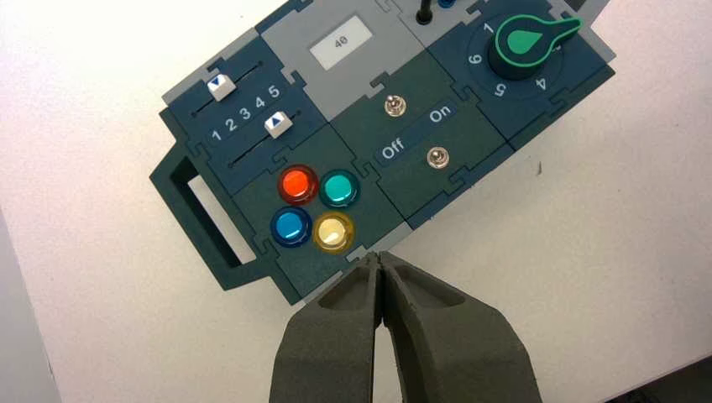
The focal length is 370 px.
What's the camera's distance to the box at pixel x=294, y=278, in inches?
10.5 inches
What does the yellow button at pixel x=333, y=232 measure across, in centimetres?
2.9 centimetres
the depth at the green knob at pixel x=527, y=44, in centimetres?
25.9 centimetres
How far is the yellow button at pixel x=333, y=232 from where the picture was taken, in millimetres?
263 millimetres
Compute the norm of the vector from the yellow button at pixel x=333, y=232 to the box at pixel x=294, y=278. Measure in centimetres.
4.5 centimetres
